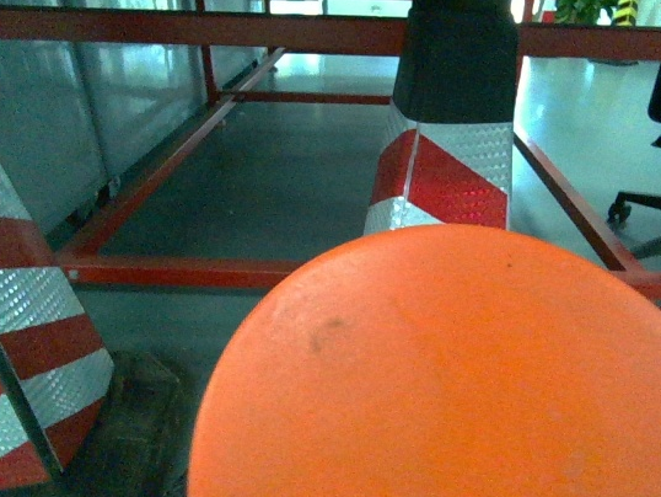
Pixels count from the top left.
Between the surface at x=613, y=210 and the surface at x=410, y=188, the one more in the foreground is the surface at x=410, y=188.
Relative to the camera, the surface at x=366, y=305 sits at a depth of 7cm.
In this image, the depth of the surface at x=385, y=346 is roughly 7cm.
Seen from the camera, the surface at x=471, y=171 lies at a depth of 48cm.
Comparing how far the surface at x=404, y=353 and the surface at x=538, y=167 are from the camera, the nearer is the surface at x=404, y=353.
